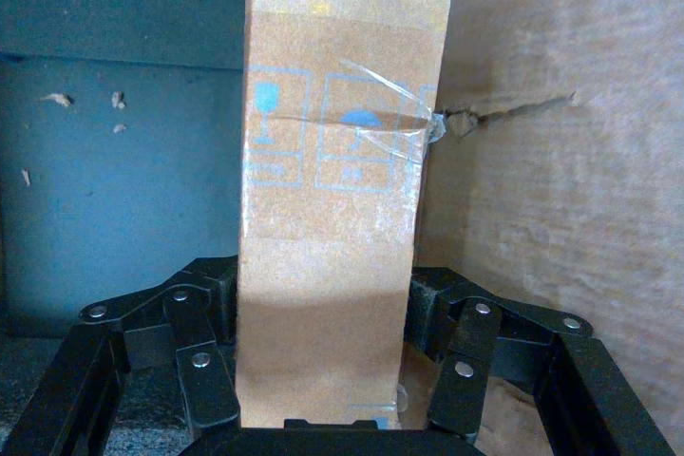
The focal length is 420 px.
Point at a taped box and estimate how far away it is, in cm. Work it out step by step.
Pixel: (343, 56)
Opposite edges: (242, 210), (414, 215)
Size in the image = √((414 - 242)² + (215 - 210)²) = 172 px
Physical size ≈ 5.1 cm
Distance from the camera = focal length × physical size / size in the image = 420 × 5.1 / 172 = 12.5 cm
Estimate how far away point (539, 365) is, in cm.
10.3
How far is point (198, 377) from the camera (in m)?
0.084
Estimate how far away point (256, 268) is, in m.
0.124
